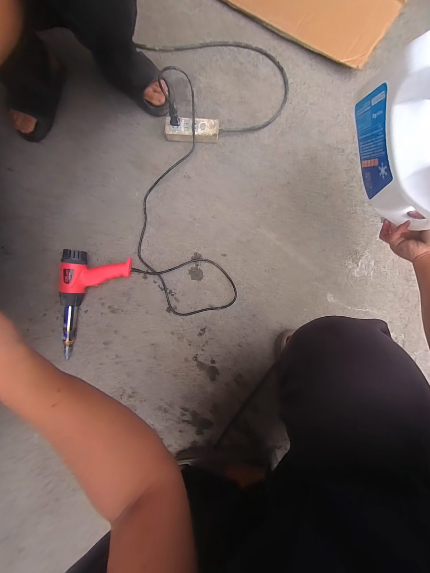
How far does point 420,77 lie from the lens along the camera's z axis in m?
0.289

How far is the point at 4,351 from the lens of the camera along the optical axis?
0.316m

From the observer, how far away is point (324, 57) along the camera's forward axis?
0.640 m

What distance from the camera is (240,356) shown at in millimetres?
611

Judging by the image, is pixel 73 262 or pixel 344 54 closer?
pixel 73 262

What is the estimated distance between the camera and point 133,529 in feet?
0.708

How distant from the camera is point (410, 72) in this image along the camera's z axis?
29.1cm

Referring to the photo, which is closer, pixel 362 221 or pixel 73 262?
pixel 73 262

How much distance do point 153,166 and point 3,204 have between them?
406 millimetres

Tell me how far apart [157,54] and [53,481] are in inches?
47.73

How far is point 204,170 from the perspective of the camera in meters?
0.635

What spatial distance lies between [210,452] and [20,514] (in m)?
0.492

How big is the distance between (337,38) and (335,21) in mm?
42

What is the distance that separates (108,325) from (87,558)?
42.3 cm

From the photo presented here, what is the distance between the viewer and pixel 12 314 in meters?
0.519

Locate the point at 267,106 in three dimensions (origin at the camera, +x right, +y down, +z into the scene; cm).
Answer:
(15.7, -54.2, 63.8)

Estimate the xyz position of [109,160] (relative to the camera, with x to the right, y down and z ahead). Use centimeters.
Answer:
(-30.8, -36.8, 62.1)

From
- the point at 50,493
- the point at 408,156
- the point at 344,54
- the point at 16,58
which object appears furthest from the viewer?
the point at 344,54

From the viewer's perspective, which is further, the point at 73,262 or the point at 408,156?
the point at 73,262

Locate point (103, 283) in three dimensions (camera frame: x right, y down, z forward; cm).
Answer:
(-31.4, -0.8, 59.9)

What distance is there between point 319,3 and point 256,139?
0.400 m

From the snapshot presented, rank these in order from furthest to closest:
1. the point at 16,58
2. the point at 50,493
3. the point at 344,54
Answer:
the point at 344,54 → the point at 50,493 → the point at 16,58

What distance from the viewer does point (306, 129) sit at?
64.2cm
